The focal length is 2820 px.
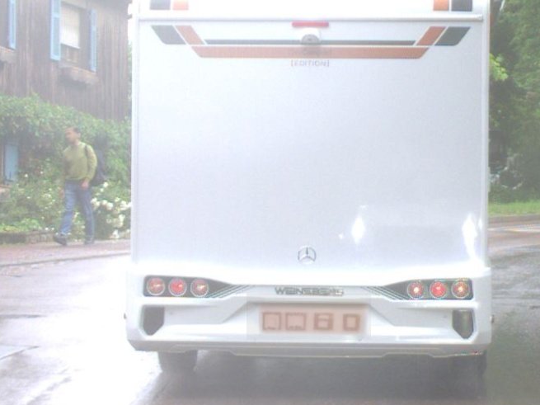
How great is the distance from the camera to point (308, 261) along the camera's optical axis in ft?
55.6

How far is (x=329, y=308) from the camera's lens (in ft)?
55.5

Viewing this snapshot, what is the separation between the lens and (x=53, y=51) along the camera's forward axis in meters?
48.9

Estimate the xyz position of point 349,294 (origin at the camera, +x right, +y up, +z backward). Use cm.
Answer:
(47, -54, -1687)

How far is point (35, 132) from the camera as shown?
4792 centimetres

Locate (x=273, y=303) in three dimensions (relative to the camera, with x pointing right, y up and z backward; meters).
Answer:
(0.02, -0.60, -16.87)

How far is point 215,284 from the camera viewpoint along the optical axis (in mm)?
16860

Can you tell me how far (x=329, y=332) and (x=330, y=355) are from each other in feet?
0.55

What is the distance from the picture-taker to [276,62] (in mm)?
16903

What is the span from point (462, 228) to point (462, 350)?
728 millimetres

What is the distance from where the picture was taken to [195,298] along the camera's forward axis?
16916mm

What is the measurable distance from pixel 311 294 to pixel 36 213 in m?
29.2

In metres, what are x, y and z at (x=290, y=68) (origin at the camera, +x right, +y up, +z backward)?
(0.13, 0.80, -16.90)

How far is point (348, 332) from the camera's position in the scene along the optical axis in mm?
16812

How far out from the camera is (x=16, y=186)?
46129mm
